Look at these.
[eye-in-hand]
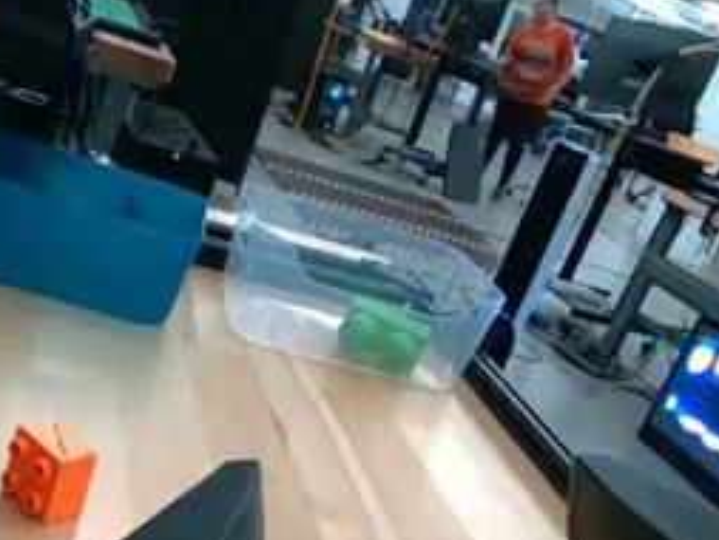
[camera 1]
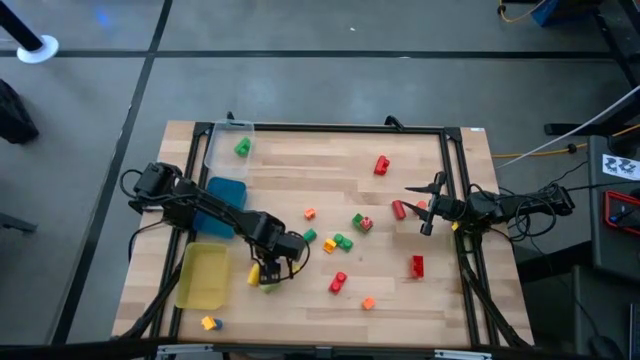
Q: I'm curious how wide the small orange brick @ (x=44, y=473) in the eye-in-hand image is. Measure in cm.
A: I'd estimate 3.6 centimeters.
